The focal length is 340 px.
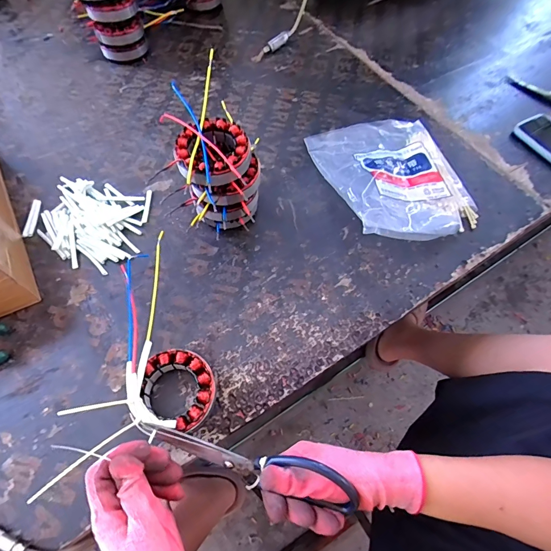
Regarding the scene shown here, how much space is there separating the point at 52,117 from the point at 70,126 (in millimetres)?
41

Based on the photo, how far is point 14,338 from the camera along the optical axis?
1.316 ft

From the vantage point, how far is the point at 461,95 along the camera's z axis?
652 mm

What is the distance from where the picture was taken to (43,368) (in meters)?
0.387

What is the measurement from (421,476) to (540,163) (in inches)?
21.59

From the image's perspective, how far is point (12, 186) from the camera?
512mm

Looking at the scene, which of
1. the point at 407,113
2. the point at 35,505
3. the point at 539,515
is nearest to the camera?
the point at 539,515

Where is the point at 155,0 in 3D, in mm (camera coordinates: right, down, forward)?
(-248, -570, 706)

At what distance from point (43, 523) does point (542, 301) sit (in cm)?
128.9

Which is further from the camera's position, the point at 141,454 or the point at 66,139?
the point at 66,139

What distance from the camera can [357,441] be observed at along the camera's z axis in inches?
34.28

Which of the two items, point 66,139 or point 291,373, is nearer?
point 291,373

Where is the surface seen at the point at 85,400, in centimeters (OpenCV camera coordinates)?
(-20.8, 13.7, 37.4)

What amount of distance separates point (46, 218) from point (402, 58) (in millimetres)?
725

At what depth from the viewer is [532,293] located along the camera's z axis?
3.533 feet

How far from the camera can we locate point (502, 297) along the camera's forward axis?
104.6 centimetres

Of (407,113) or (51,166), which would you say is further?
(407,113)

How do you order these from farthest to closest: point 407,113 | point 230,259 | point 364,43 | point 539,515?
1. point 364,43
2. point 407,113
3. point 230,259
4. point 539,515

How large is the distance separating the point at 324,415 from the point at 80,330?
67.8cm

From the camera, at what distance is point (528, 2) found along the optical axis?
2.895ft

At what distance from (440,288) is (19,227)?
0.577 m

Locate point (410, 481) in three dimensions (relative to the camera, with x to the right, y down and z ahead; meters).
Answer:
(0.121, 0.185, 0.308)

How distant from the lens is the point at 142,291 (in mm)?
440
